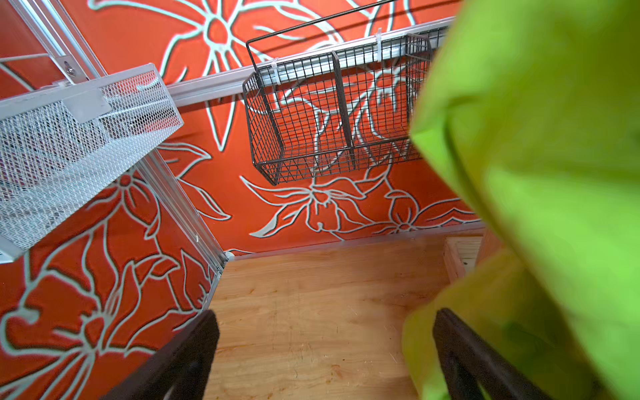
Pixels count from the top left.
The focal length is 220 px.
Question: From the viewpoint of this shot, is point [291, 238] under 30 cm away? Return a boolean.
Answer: false

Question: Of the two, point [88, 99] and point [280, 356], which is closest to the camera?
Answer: point [88, 99]

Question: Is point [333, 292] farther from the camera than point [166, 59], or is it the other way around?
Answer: point [333, 292]

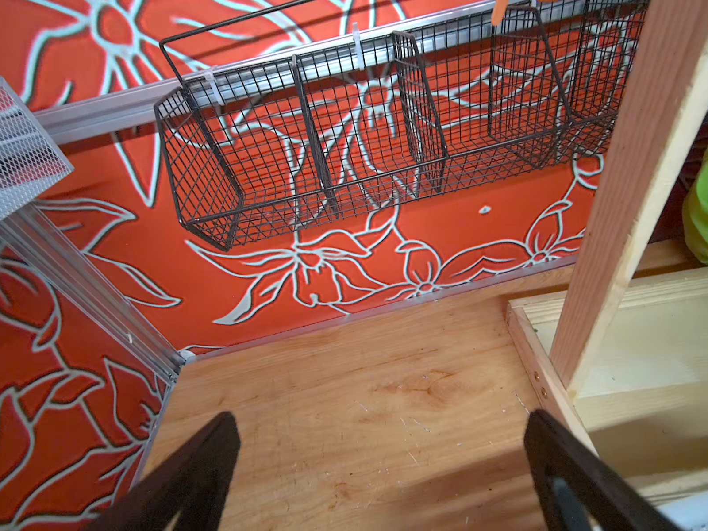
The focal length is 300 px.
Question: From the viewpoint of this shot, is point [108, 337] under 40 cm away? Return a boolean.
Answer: false

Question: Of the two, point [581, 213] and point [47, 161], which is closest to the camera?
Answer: point [47, 161]

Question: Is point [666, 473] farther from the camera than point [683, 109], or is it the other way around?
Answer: point [666, 473]

